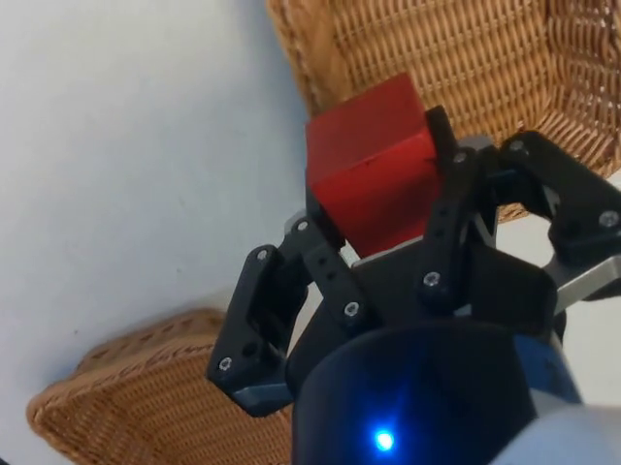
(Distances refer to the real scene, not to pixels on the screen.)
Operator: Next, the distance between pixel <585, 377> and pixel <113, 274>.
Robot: about 0.488 meters
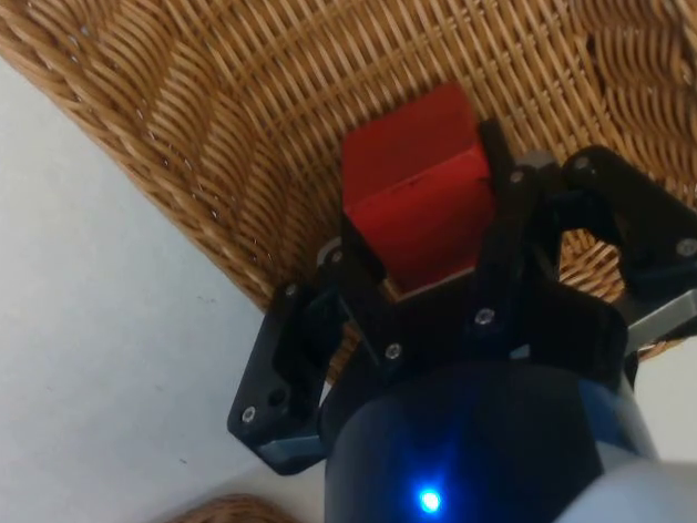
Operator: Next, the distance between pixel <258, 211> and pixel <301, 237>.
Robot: about 0.027 meters
